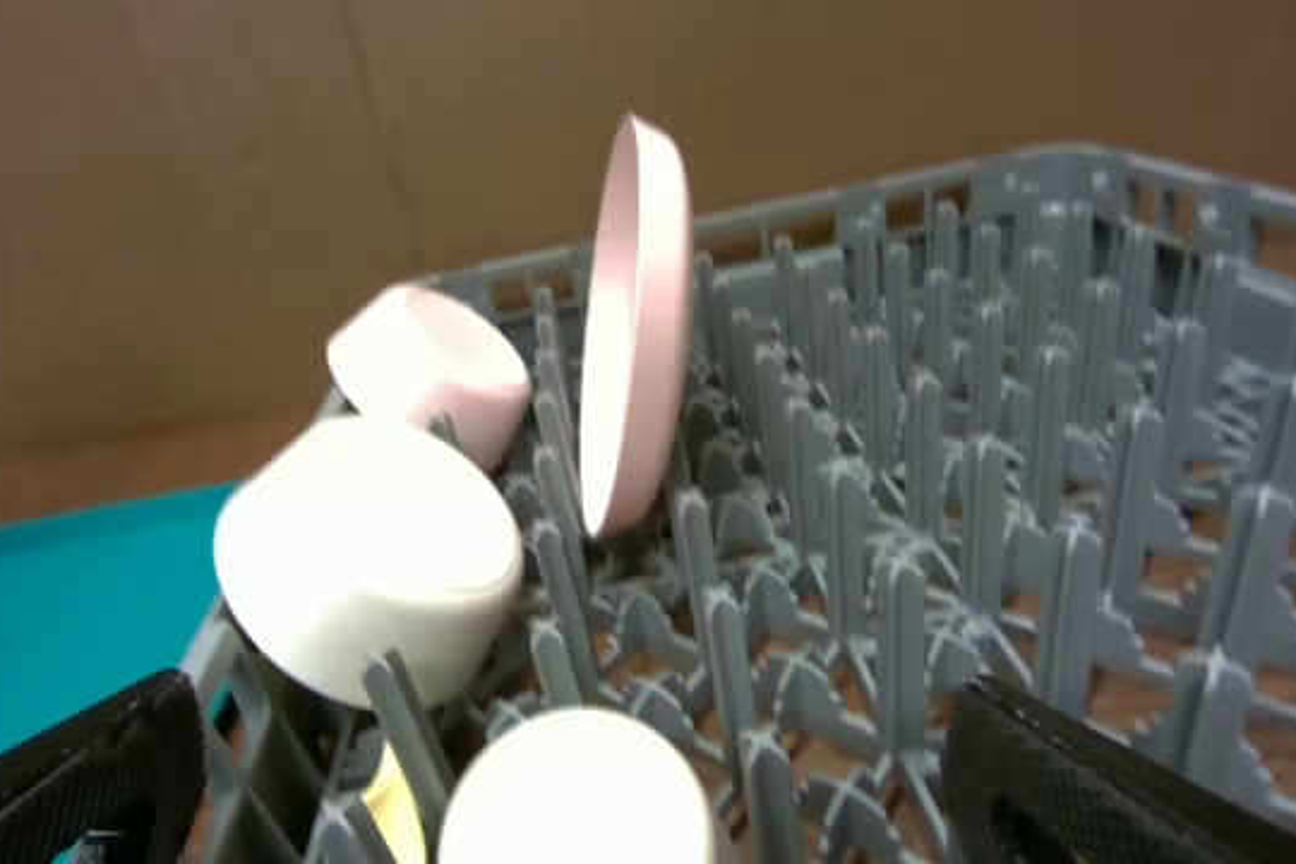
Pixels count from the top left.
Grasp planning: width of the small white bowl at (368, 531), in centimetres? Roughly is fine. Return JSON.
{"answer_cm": 11}
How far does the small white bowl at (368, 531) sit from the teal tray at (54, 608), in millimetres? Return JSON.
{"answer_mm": 325}
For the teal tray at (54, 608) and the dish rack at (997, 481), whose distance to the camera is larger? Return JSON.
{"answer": "teal tray"}
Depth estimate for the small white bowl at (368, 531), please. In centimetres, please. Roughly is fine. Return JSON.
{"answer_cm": 27}
